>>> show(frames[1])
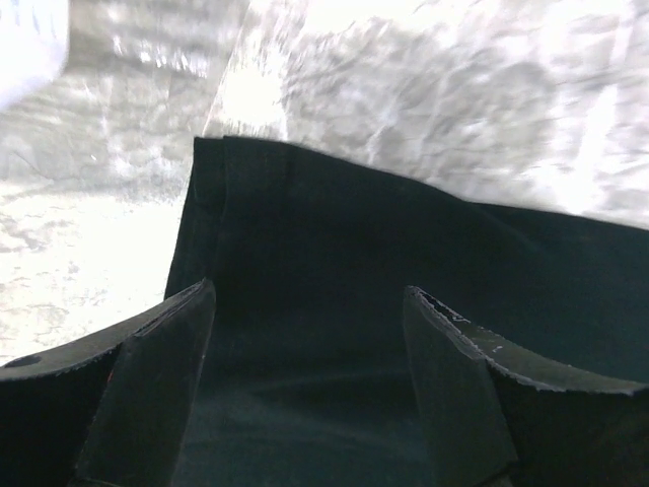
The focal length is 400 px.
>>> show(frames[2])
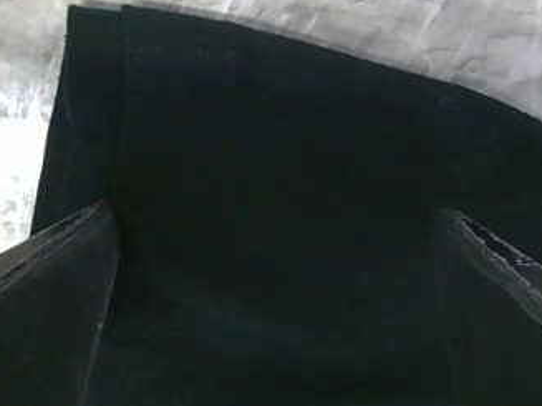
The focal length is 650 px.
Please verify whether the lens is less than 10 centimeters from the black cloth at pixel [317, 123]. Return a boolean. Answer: False
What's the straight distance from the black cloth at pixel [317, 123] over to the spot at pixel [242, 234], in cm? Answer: 3.4 centimeters.
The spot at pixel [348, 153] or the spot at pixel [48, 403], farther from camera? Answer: The spot at pixel [348, 153].
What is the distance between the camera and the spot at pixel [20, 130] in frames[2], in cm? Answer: 14.7 centimeters.
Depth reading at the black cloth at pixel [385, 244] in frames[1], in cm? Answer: 16.7 centimeters.
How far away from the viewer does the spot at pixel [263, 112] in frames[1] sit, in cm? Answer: 15.2 centimeters.
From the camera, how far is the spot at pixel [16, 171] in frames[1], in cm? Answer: 15.6 centimeters.
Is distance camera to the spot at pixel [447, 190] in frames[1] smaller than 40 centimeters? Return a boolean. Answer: True
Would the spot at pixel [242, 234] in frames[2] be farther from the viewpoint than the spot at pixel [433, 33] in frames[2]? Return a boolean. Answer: True
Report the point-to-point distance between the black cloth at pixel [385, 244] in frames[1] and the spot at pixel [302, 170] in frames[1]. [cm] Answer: 4.7 centimeters.
